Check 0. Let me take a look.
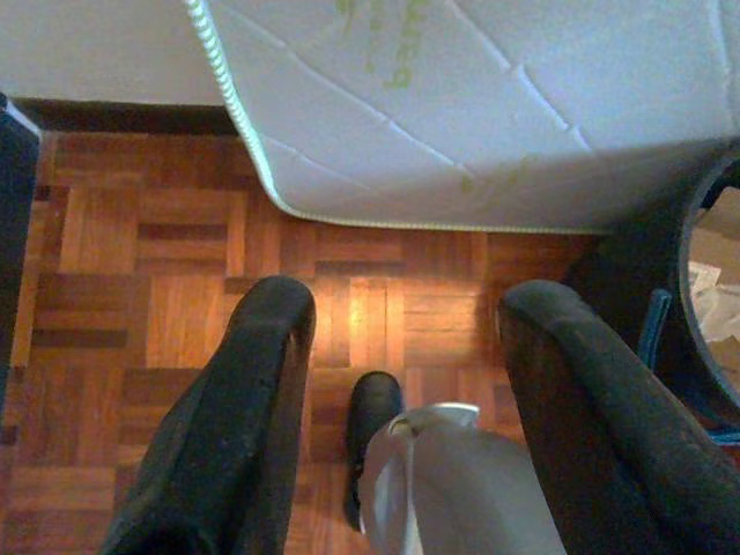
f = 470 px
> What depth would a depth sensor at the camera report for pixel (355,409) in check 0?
~61.0 cm
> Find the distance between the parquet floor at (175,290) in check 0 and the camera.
~64.5 cm
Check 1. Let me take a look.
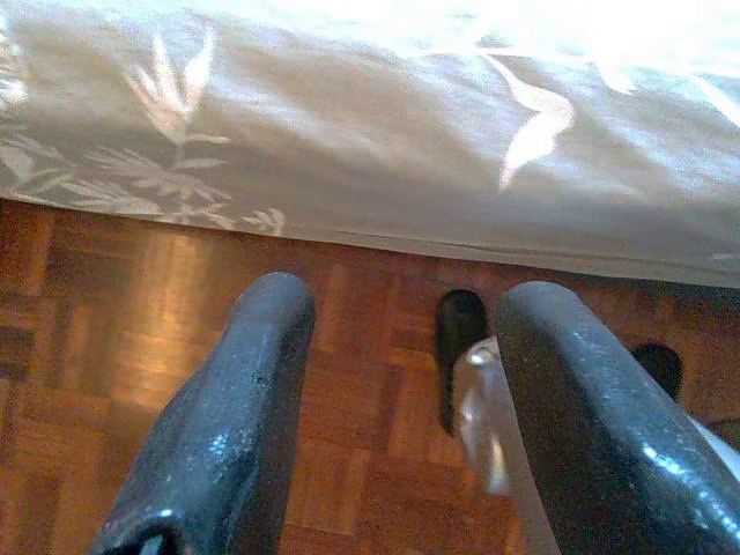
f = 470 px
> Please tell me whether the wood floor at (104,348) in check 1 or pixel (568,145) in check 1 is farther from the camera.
the wood floor at (104,348) in check 1
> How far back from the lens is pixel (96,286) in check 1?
~67.7 cm
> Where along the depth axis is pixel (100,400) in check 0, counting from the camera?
~62.0 cm
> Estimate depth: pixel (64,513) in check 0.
~59.9 cm
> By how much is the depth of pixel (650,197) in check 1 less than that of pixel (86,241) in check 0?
40.3 cm
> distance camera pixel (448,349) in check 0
~65.5 cm
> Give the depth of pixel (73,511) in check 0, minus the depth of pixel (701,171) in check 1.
37.1 cm
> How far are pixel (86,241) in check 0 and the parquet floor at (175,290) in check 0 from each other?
~14.5 cm
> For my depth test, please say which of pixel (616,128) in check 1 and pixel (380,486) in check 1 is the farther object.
pixel (380,486) in check 1
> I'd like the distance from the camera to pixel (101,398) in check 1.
~68.4 cm
